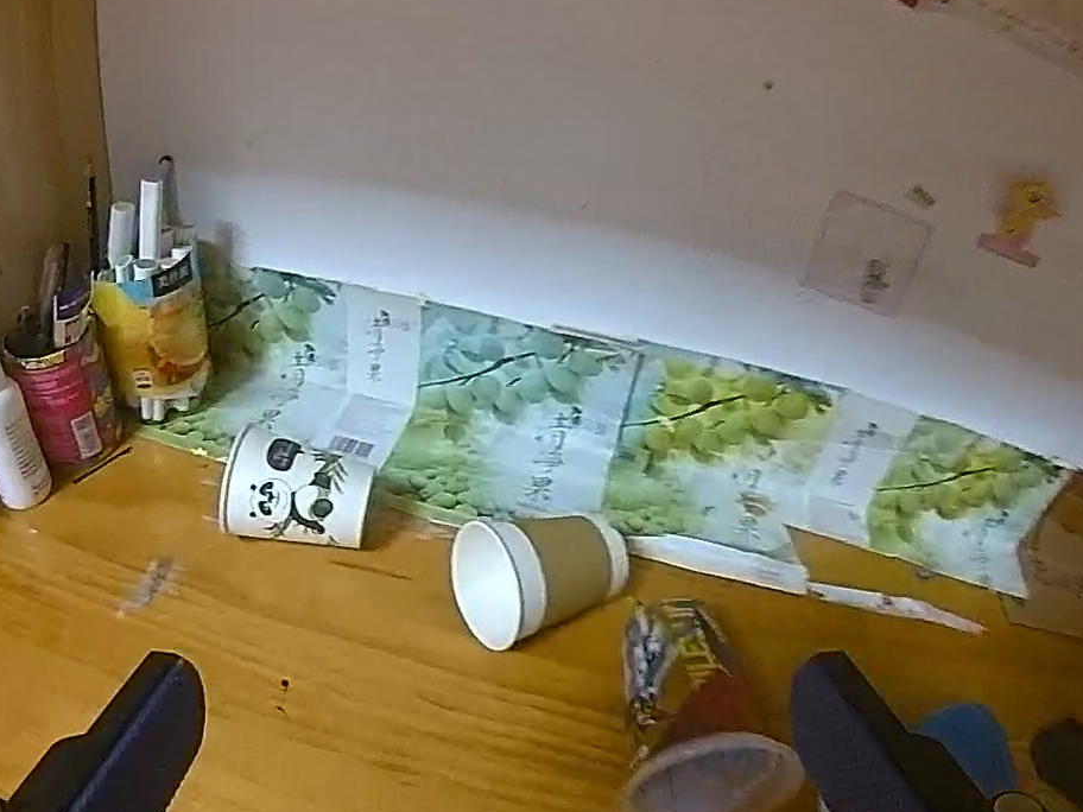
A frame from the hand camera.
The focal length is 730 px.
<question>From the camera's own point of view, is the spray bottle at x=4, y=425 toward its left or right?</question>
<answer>Left</answer>
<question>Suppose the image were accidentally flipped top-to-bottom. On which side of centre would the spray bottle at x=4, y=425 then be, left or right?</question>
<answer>Left</answer>
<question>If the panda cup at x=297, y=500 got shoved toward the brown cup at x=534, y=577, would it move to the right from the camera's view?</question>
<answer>Yes</answer>
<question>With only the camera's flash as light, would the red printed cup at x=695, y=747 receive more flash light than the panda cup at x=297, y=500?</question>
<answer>Yes</answer>
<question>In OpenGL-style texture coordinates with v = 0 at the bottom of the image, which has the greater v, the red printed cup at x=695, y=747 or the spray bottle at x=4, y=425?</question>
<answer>The spray bottle</answer>
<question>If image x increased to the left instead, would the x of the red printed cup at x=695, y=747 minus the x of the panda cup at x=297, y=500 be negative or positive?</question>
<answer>Negative</answer>
